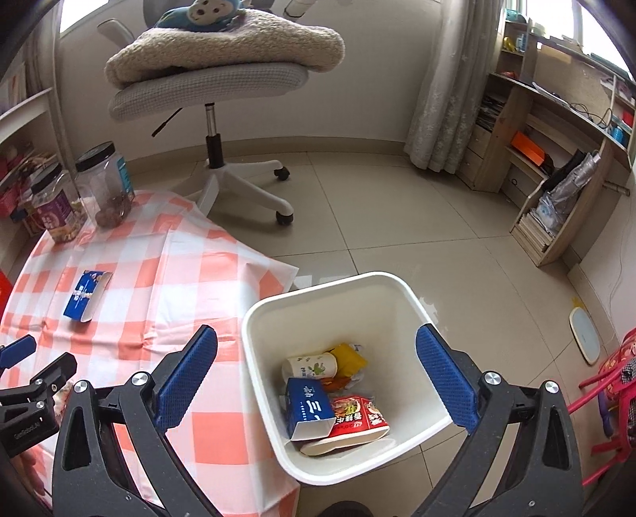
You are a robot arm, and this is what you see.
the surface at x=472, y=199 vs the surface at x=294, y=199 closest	the surface at x=294, y=199
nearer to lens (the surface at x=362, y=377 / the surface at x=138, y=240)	the surface at x=138, y=240
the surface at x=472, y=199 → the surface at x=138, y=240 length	1395 mm
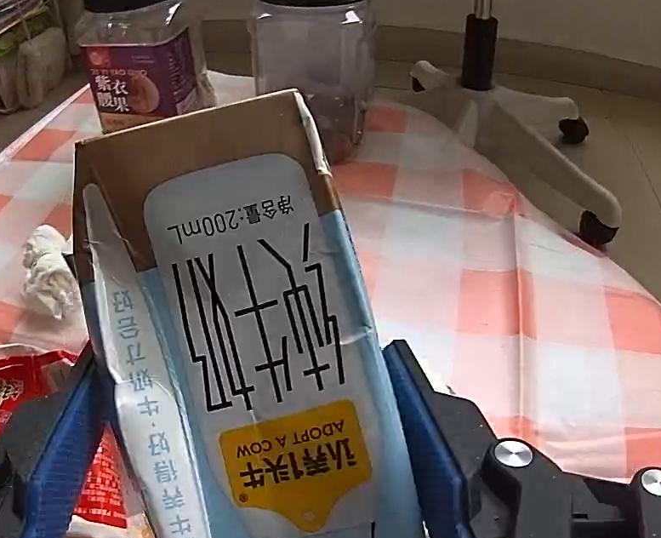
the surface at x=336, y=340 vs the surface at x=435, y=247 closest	the surface at x=336, y=340
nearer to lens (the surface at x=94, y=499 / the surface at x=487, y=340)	the surface at x=94, y=499
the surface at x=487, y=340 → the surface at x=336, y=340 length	237 mm
